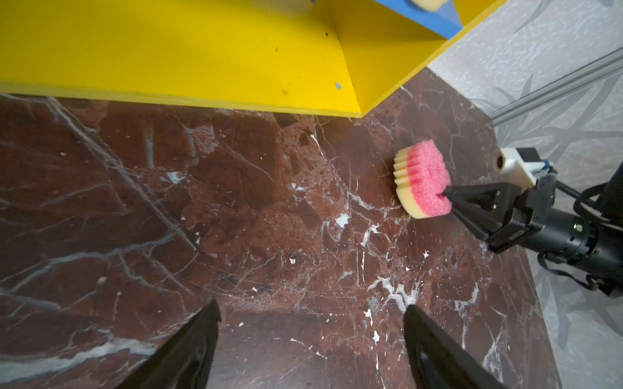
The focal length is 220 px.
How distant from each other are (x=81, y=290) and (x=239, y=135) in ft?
0.511

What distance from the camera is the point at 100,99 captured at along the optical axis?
0.165m

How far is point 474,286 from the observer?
36.8cm

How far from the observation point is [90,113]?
16.0 cm

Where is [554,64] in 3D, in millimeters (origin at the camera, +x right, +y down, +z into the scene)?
(597, -296, 532)

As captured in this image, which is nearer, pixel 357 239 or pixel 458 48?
pixel 357 239

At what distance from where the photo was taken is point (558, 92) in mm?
562

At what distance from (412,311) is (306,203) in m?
0.160

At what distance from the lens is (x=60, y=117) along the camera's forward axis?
0.496ft

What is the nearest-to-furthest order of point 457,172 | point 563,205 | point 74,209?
point 74,209, point 457,172, point 563,205

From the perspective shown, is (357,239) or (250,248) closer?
(250,248)

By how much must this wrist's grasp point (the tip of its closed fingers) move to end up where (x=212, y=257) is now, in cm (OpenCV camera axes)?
(-7.9, -0.2, 8.3)

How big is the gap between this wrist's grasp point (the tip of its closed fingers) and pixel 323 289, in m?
0.135

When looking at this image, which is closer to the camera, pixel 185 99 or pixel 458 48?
pixel 185 99

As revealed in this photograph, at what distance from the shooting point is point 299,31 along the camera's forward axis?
0.925 feet

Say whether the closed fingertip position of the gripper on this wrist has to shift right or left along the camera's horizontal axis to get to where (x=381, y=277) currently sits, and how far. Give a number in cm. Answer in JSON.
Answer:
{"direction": "right", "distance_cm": 8.8}

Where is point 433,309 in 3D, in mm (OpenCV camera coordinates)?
(171, 150, 301)

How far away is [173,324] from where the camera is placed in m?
0.155

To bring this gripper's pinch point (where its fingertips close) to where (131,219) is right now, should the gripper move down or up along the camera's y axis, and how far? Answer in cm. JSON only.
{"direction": "up", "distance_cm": 3.4}

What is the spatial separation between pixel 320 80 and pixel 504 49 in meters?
0.521

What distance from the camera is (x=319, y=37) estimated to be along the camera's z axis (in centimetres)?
29.9

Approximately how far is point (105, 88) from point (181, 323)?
0.559 ft

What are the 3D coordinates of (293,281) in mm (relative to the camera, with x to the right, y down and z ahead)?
(-15, 78, 208)

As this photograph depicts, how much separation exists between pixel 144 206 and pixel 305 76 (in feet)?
0.701

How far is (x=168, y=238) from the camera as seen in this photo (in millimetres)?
166

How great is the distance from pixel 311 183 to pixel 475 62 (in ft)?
1.884

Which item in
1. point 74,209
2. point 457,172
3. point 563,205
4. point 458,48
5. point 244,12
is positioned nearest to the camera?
point 74,209
